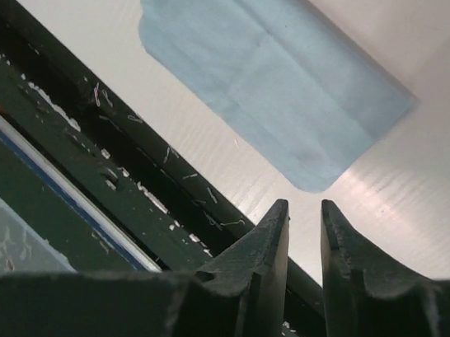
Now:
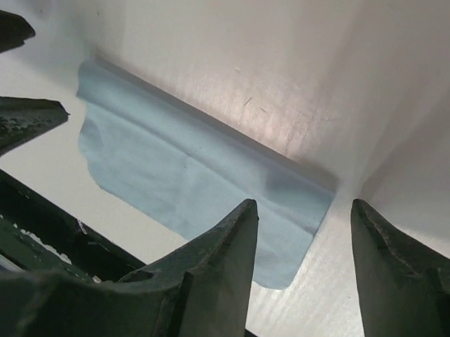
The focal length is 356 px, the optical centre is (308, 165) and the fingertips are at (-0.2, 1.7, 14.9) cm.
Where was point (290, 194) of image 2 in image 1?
[365, 95]
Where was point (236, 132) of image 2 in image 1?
[328, 20]
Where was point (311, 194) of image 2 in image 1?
[388, 98]
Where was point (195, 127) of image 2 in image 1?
[285, 4]
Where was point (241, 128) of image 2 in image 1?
[335, 17]
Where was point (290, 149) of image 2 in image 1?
[382, 49]
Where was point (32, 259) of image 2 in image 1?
[32, 119]
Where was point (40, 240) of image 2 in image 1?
[49, 98]
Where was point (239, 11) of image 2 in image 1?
out of view
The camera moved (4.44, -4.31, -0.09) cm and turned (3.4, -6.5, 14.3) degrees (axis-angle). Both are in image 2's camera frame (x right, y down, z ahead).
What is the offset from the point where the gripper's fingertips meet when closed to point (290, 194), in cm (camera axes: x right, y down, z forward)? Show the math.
In image 1: (365, 95)
Lens distortion: small
Corrected for the turn = (365, 95) rotated by (-3.4, 6.5, -14.3) degrees = (389, 98)
Shift in x = 389 - 290 = 99 px
Pixels from centre = 389 - 308 = 81 px
Depth = (focal length * move right - pixels from centre * move ahead) / shift = (356 * 4.44 - 81 * (-0.09)) / 99 = (1580.64 - (-7.29)) / 99 = 1587.93 / 99 = 16.0 cm
Right of the camera = (x - centre x) * depth / focal length = (290 - 308) * 16.0 / 356 = -0.8 cm
Down from the camera = (y - centre y) * depth / focal length = (194 - 165) * 16.0 / 356 = 1.3 cm
From the fingertips = (right, down, depth) - fingertips = (-0.8, 1.3, 16.0) - (-0.2, 1.7, 14.9) = (-0.6, -0.4, 1.1) cm
Would the fingertips close on that exact spot? maybe
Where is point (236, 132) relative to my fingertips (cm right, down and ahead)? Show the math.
In image 1: (328, 20)
Lens distortion: small
Corrected for the turn = (328, 20) rotated by (-3.4, 6.5, -14.3) degrees = (334, 38)
Shift in x = 334 - 236 = 98 px
Pixels from centre = 334 - 308 = 26 px
Depth = (focal length * move right - pixels from centre * move ahead) / shift = (356 * 4.44 - 26 * (-0.09)) / 98 = (1580.64 - (-2.34)) / 98 = 1582.98 / 98 = 16.2 cm
Right of the camera = (x - centre x) * depth / focal length = (236 - 308) * 16.2 / 356 = -3.3 cm
Down from the camera = (y - centre y) * depth / focal length = (132 - 165) * 16.2 / 356 = -1.5 cm
From the fingertips = (right, down, depth) - fingertips = (-3.3, -1.5, 16.2) - (-0.2, 1.7, 14.9) = (-3.1, -3.2, 1.3) cm
Would the fingertips close on that exact spot? no
